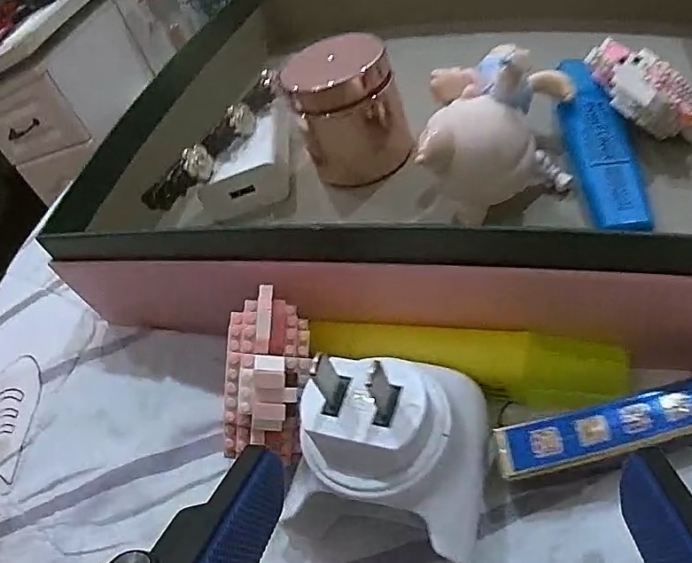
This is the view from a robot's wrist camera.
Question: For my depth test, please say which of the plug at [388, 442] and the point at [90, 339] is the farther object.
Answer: the point at [90, 339]

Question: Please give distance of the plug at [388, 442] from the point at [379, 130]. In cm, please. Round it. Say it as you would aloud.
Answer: fourteen centimetres

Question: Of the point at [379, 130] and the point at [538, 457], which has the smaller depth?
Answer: the point at [538, 457]

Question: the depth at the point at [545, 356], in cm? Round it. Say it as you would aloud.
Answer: fifteen centimetres

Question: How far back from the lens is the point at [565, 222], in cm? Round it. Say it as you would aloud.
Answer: nineteen centimetres

